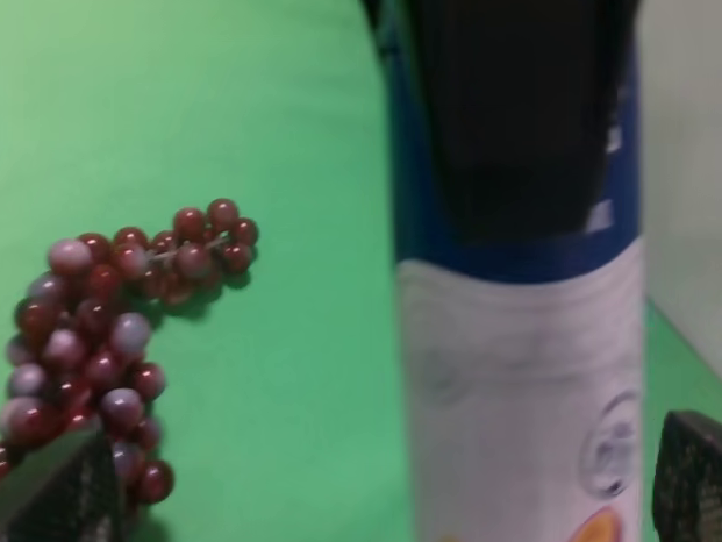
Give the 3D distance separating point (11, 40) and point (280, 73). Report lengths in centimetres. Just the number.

18.2

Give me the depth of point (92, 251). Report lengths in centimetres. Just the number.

33.2

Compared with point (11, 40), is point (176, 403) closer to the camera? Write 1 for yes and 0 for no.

1

